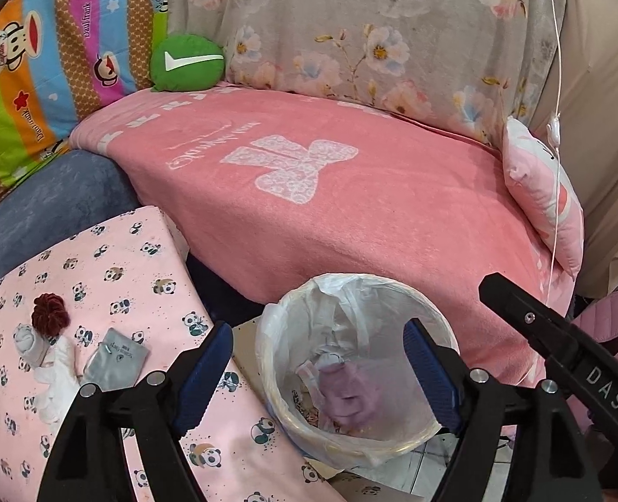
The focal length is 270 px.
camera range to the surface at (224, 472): 18 centimeters
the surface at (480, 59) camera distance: 53 centimeters
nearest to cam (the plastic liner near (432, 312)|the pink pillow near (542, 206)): the plastic liner
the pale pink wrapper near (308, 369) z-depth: 45 centimeters
